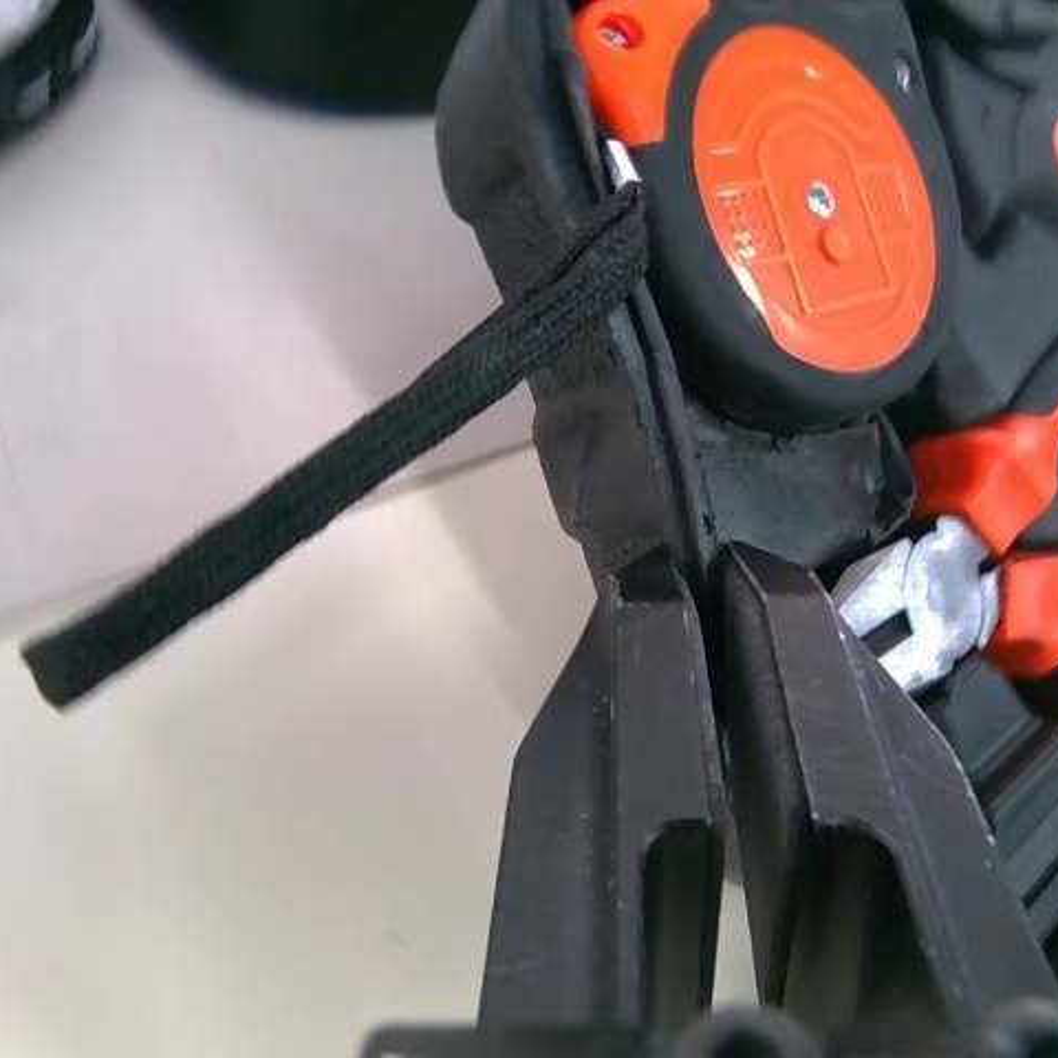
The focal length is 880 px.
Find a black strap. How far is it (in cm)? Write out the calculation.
Pixel: (342, 474)
Endpoints: (42, 695), (644, 231)
Apparent span = sqrt((644 - 42)^2 + (695 - 231)^2) = 760 px
Real span: about 7.2 cm
Distance = focal length * real span / apparent span = 880 * 7.2 / 760 = 8.3 cm
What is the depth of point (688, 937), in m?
0.062
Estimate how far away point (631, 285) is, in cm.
9.1
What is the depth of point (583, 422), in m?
0.100
